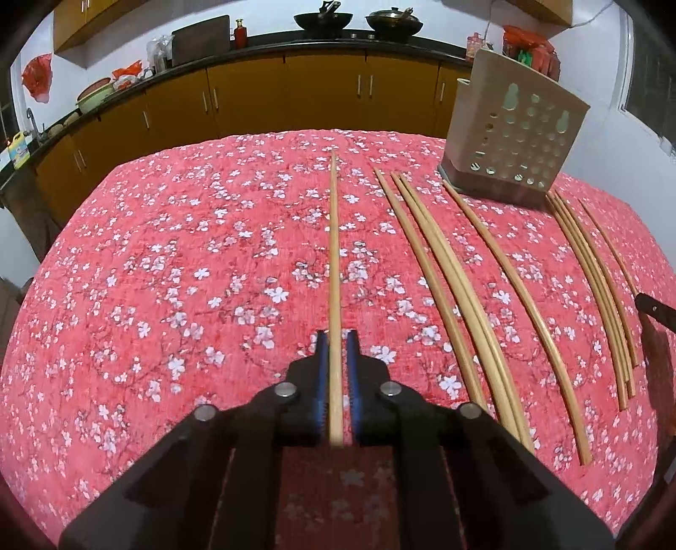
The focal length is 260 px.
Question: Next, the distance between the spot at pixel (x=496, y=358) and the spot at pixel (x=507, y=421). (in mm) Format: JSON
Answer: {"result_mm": 36}

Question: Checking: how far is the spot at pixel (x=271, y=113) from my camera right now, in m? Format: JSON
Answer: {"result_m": 1.050}

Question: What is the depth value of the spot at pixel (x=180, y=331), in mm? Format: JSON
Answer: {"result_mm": 126}

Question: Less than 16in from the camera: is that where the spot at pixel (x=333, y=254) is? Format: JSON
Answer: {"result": true}

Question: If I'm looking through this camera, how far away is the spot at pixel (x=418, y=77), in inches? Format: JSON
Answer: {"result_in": 37.0}

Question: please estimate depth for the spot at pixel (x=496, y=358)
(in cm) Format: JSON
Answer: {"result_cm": 11.6}

